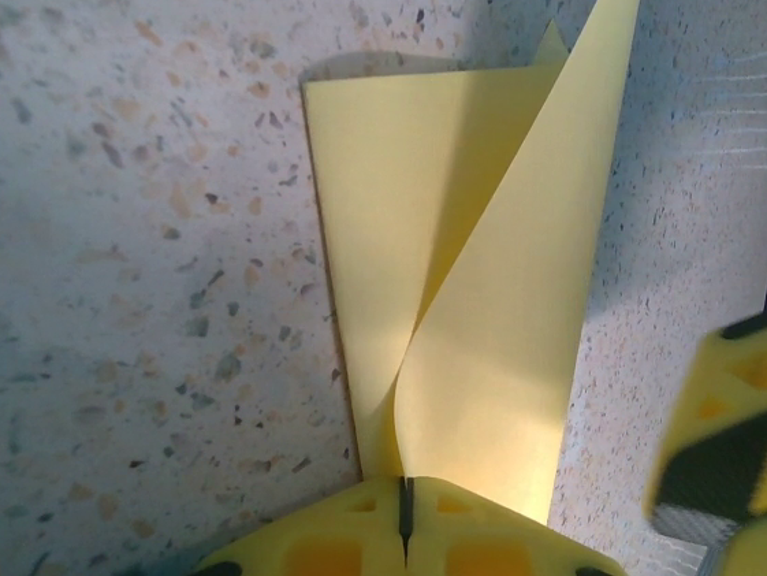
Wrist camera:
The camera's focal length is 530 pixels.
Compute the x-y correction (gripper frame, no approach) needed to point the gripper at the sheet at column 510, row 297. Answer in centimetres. right 2.0; up 2.7
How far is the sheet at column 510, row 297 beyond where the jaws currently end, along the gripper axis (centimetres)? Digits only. 2.9
